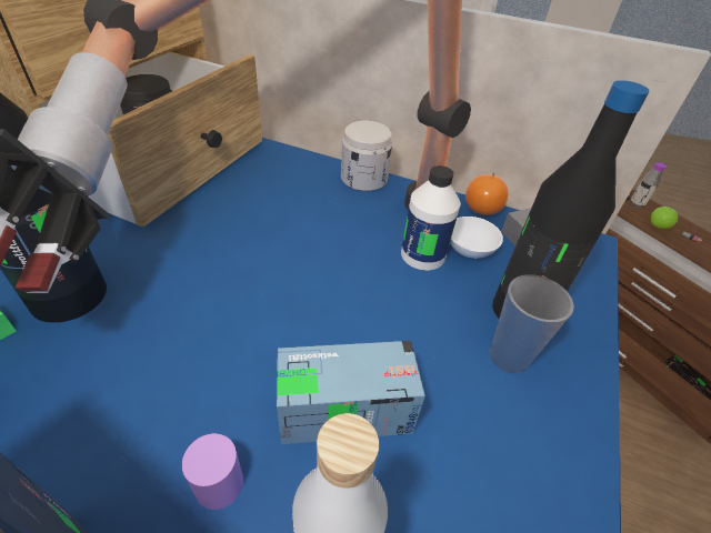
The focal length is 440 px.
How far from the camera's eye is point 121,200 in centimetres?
63.9

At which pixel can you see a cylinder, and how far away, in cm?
(213, 471), 36.8 cm

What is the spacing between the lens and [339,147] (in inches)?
38.17

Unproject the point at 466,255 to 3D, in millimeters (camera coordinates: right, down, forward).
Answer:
(162, -15, 650)

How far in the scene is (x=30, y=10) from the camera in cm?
51.8

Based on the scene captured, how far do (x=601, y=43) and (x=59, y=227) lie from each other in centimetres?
75.0

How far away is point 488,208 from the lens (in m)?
0.71

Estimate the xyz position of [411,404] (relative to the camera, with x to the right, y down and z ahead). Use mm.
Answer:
(53, 130, 417)

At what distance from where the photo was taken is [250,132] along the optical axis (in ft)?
2.68

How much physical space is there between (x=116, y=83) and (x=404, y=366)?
1.266 feet

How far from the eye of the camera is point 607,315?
59.9cm

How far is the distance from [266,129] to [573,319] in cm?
76.1

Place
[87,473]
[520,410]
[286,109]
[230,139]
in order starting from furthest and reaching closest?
[286,109] → [230,139] → [520,410] → [87,473]

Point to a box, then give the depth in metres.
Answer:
[348,388], 0.408 metres

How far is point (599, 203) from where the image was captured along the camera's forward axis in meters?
0.44

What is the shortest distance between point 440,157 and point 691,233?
113.2 centimetres

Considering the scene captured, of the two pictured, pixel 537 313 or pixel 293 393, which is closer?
pixel 293 393

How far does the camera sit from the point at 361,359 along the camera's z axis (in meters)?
0.43

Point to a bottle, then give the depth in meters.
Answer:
(342, 482), 0.211 meters

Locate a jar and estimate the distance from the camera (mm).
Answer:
(366, 156), 722 mm

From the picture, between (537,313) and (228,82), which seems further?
(228,82)
